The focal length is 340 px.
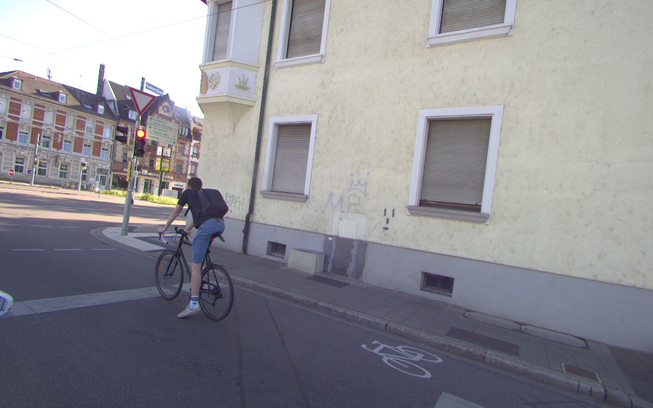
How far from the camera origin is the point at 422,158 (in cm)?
676

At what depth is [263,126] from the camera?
9037 millimetres

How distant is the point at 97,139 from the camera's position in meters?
52.4

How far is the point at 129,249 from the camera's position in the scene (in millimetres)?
8412

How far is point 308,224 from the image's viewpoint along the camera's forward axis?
26.6 feet

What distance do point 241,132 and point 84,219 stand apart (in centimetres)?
837

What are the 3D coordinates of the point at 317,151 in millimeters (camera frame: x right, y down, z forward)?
(-256, -1436, 8096)

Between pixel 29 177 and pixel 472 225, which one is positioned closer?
pixel 472 225

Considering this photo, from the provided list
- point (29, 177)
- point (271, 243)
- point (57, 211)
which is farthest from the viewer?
point (29, 177)

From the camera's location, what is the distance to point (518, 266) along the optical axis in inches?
229

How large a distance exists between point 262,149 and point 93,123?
5620cm

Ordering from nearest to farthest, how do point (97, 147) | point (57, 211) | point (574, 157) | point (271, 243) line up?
point (574, 157), point (271, 243), point (57, 211), point (97, 147)

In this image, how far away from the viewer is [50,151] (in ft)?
155

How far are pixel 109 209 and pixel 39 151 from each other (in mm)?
40136

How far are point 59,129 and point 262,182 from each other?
54842mm

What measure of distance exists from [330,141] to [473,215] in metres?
3.55

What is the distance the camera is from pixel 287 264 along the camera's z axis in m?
8.17

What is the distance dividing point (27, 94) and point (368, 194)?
57369 millimetres

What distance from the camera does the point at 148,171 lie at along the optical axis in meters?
58.3

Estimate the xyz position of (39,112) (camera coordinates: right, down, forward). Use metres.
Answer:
(-39.59, -13.35, 46.13)

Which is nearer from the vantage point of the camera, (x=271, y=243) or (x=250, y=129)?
(x=271, y=243)

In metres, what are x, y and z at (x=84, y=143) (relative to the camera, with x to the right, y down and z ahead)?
(-37.08, -10.20, 51.15)

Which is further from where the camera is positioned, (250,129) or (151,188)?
(151,188)
